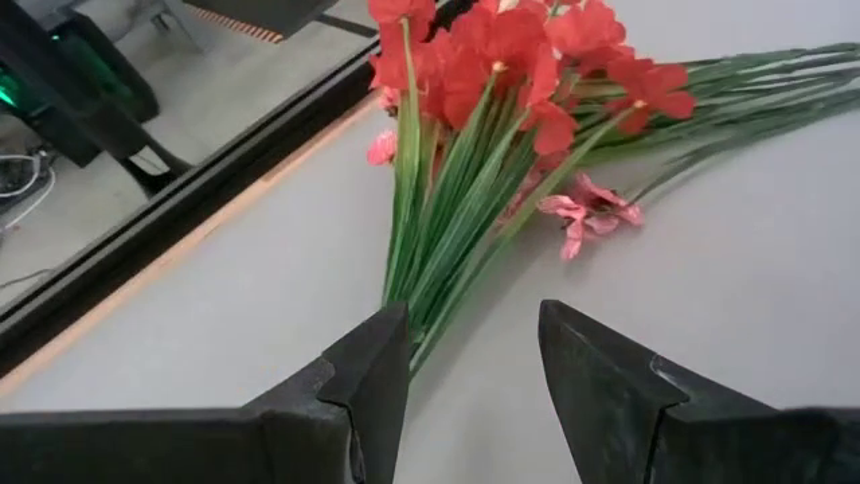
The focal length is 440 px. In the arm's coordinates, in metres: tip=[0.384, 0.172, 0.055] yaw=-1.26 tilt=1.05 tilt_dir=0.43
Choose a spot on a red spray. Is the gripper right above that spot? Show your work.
Red spray: pixel (518, 61)
Going straight down, the gripper lands at: (496, 396)
Offset right in the picture ~ 0.023 m
Offset up in the picture ~ 0.087 m
Picture right, in the arm's axes = (cos(yaw), sin(yaw)) = (cos(-1.26), sin(-1.26)) = (0.306, -0.952)
Picture up, in the arm's axes = (-sin(yaw), cos(yaw)) = (0.952, 0.306)
Move = offset right * picture right + offset up * picture up = 0.023 * (0.306, -0.952) + 0.087 * (0.952, 0.306) = (0.090, 0.005) m
Target = tip + move = (0.384, 0.172) + (0.090, 0.005) = (0.474, 0.177) m
Length of the move = sqrt(0.090**2 + 0.005**2) = 0.090 m
Lined up (within 0.02 m)? 0.090 >= 0.02, so no
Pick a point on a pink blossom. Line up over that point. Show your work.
Pink blossom: pixel (587, 217)
Going straight down, the gripper lands at: (496, 396)
Offset right in the picture ~ 0.044 m
Offset up in the picture ~ 0.069 m
Picture right, in the arm's axes = (cos(yaw), sin(yaw)) = (cos(-1.26), sin(-1.26)) = (0.306, -0.952)
Picture up, in the arm's axes = (-sin(yaw), cos(yaw)) = (0.952, 0.306)
Move = offset right * picture right + offset up * picture up = 0.044 * (0.306, -0.952) + 0.069 * (0.952, 0.306) = (0.079, -0.021) m
Target = tip + move = (0.384, 0.172) + (0.079, -0.021) = (0.463, 0.151) m
Length of the move = sqrt(0.079**2 + (-0.021)**2) = 0.082 m
Lined up before moving (within 0.02 m)? 0.082 >= 0.02, so no
